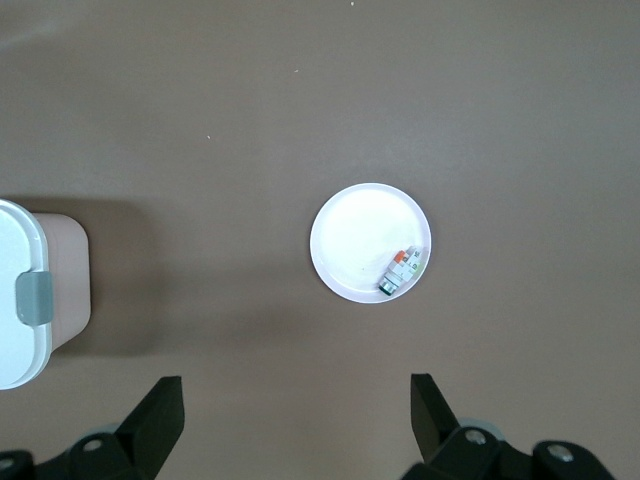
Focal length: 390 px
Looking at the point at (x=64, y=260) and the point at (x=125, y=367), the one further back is the point at (x=125, y=367).
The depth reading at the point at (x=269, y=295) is 616 millimetres.
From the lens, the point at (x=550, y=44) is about 579 millimetres away.
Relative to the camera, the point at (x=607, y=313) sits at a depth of 613 millimetres.
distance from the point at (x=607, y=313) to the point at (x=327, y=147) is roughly 519 millimetres
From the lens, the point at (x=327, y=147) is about 595 millimetres away.
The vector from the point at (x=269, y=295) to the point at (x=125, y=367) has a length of 267 millimetres.
